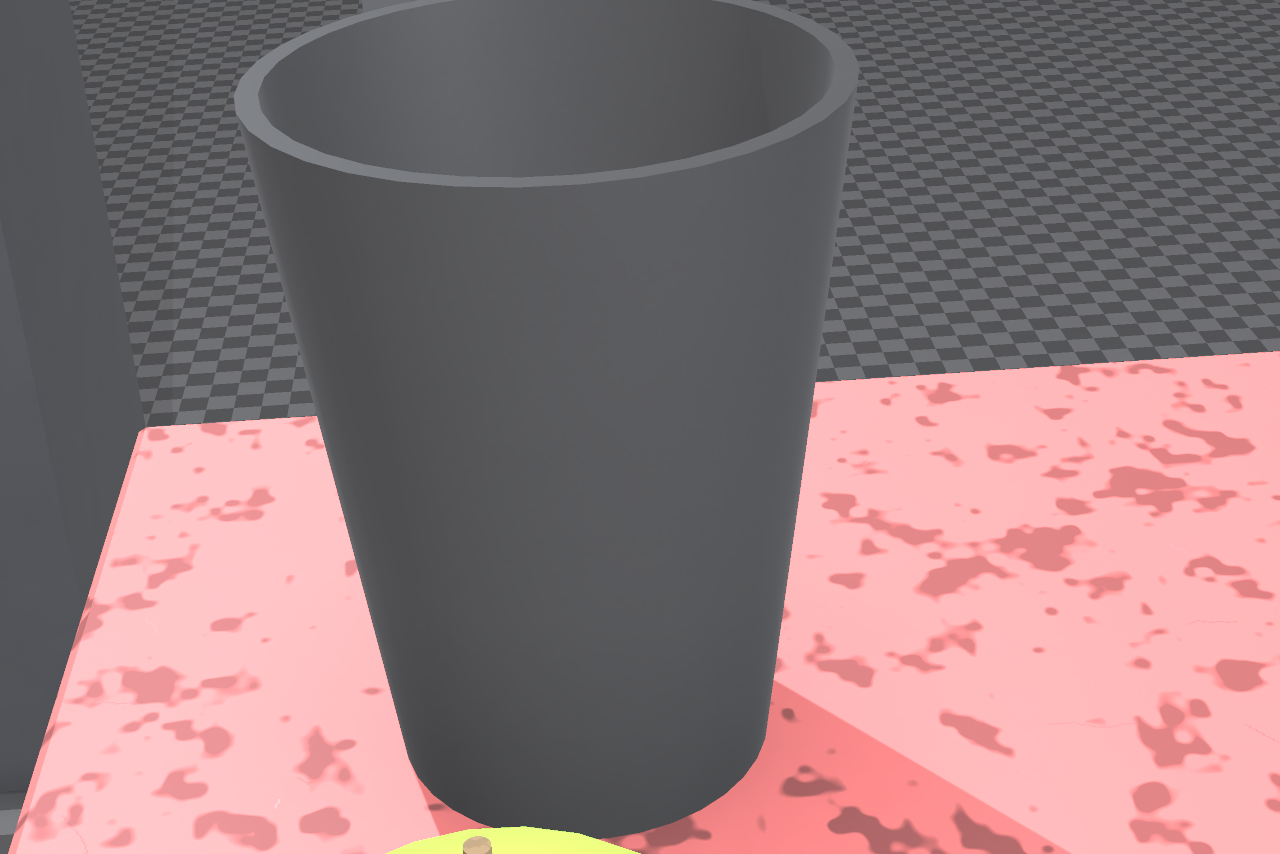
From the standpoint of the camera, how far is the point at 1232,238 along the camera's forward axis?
2686 mm

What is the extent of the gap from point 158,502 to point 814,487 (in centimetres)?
12.1

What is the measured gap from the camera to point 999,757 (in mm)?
284

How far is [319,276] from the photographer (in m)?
0.232

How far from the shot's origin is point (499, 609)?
24.8 centimetres

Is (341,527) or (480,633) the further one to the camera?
(341,527)

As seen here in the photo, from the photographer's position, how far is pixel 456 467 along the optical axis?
0.775ft

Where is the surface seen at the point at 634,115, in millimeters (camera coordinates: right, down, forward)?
(-1, -46, 283)

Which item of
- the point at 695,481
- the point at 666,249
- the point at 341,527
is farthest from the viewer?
the point at 341,527

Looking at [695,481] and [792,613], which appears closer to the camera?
[695,481]

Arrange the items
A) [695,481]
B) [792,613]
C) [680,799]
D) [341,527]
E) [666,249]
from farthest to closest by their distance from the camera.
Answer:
[341,527], [792,613], [680,799], [695,481], [666,249]

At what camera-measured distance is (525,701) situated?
0.842 feet

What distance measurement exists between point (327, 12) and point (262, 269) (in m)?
1.242

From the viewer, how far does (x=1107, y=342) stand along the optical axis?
7.933 feet

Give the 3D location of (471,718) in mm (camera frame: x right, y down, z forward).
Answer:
(-23, 40, 262)

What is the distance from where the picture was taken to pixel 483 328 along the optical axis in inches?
8.77

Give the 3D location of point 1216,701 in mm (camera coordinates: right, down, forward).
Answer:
(88, 42, 294)

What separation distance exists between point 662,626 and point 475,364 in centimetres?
4.8

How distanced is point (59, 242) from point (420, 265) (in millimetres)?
1498

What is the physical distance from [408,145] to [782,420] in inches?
2.83

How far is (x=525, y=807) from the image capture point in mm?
269

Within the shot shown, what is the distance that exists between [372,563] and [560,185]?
71mm
